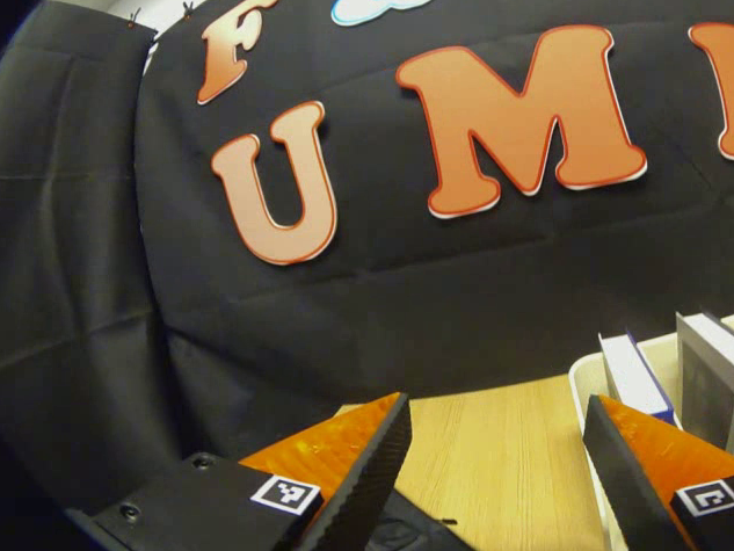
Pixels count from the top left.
Compare the depth of the light wooden table @ (498, 457) and the grey book @ (727, 386). Which is farther? Format: JSON
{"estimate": "light wooden table"}

For this image, determine the depth of pixel (470, 222). In cm, please. Format: JSON
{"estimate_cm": 60.3}

Next: pixel (612, 133) or pixel (475, 323), which is closer to the camera? Format: JSON
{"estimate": "pixel (612, 133)"}

How far is pixel (710, 280) from where the picture was taken? In cm, please. Format: JSON
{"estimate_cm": 46.4}

Measure how far the grey book @ (727, 386) and the light wooden table @ (498, 457) are from each other. In cm, please. Format: JSON
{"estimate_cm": 40.8}

What's the straight distance from pixel (360, 222) over to pixel (612, 133)? In cm, please. Format: JSON
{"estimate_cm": 47.7}

What's the distance from my viewpoint to pixel (360, 222)? In cm, please. Format: JSON
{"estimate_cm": 68.3}

camera to pixel (485, 21) distance pls
In cm, please. Format: JSON
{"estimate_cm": 47.9}

